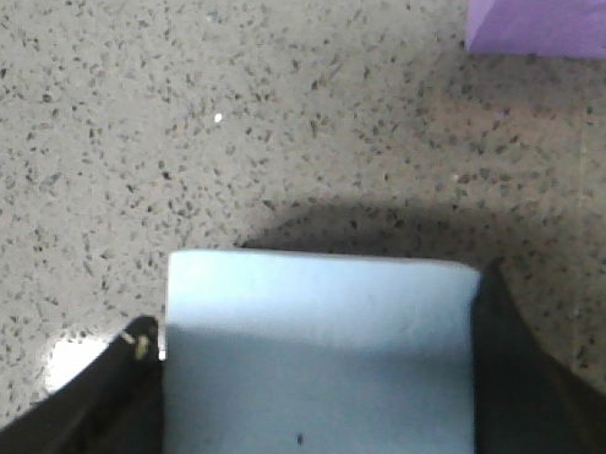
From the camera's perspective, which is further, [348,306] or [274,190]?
[274,190]

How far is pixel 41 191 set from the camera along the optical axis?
183mm

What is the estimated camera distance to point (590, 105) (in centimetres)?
17.1

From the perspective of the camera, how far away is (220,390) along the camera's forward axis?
0.361 ft

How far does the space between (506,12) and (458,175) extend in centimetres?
4.7

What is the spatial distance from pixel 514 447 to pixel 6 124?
0.166 metres

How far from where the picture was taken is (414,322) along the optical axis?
0.111 meters

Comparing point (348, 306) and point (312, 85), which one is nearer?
point (348, 306)

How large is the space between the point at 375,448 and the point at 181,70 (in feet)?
0.404

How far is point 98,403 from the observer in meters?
0.085

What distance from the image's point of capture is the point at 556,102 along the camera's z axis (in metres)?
0.172

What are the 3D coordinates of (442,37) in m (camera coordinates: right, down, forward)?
(0.041, -0.056, 0.175)

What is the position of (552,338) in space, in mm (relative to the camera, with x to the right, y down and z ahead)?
(69, 30, 169)

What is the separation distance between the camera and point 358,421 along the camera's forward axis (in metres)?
0.109

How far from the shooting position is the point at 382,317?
0.111m

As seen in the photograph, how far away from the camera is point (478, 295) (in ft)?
0.366

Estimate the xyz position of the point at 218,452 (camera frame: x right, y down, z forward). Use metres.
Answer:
(-0.015, 0.039, 0.109)

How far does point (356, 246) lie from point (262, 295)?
0.067 m

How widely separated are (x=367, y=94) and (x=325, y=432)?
0.334 feet

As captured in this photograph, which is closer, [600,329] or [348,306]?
[348,306]

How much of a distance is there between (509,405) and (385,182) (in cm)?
9.1
